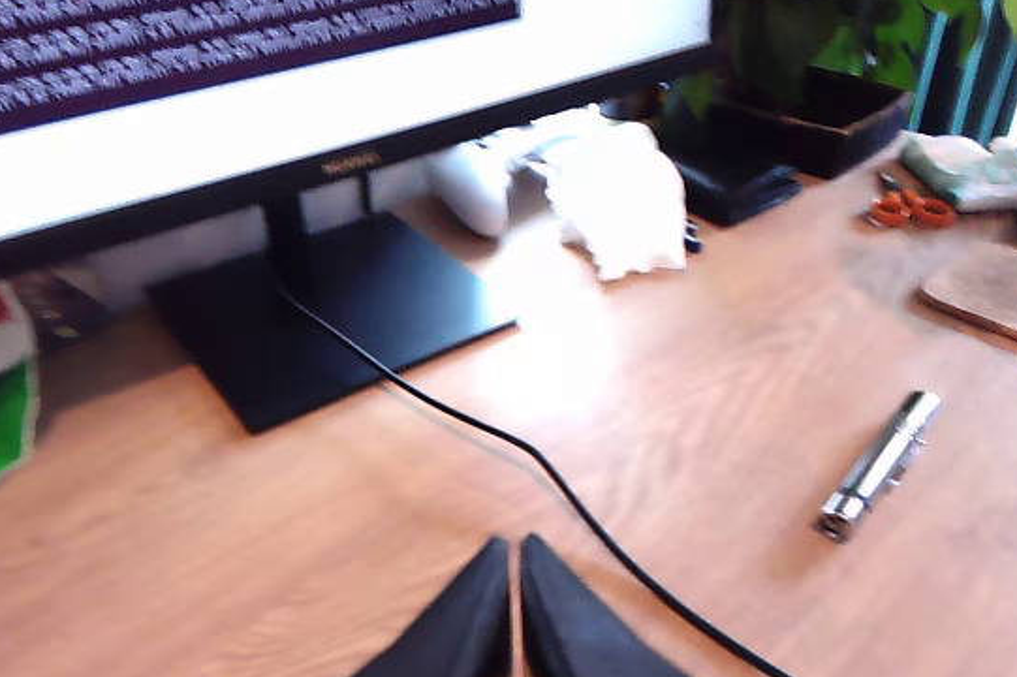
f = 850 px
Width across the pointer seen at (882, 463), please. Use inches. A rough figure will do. 1 inch
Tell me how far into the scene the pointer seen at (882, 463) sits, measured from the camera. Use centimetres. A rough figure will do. 40 centimetres
